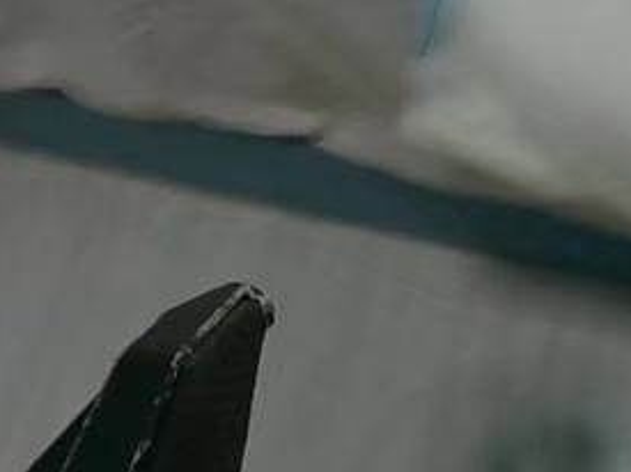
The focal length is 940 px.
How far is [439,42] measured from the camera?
296 mm

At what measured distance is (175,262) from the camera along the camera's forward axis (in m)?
0.852

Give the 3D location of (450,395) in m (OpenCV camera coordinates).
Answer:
(0.109, 0.128, 0.744)

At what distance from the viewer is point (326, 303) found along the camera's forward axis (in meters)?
0.797

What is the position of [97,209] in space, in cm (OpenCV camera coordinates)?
(-19.2, -2.5, 88.9)

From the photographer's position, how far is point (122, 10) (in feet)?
1.484

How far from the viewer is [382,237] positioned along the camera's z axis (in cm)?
79.6

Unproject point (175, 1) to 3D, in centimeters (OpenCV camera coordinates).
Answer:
(-6.1, -10.5, 42.9)

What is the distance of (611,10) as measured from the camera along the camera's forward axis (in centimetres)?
27.4

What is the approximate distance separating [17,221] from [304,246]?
281mm

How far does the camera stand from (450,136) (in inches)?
11.66

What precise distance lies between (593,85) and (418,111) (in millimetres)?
58

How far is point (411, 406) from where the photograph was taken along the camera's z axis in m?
0.752

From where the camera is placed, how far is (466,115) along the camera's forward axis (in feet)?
0.961
